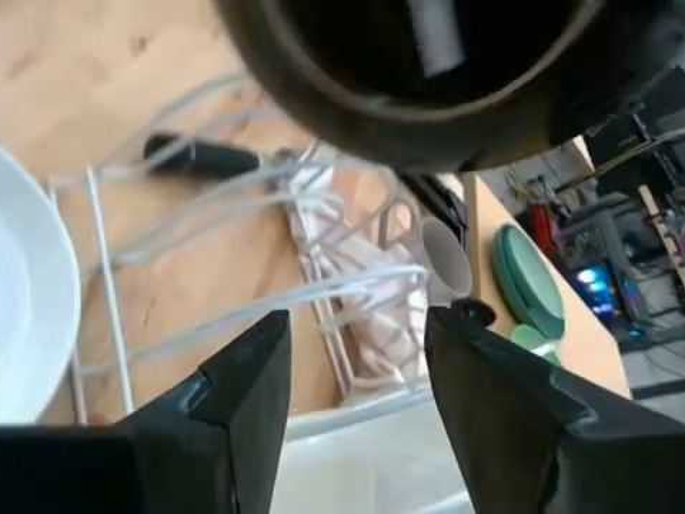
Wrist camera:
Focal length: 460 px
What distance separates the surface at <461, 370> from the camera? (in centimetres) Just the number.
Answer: 8.7
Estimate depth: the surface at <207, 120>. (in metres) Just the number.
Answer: 0.481
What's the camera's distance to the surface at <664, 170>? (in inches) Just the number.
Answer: 135.2
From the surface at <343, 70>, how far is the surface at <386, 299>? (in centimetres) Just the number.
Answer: 31.4
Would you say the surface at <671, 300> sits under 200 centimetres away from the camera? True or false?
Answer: false
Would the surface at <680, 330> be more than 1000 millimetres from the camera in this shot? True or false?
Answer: true
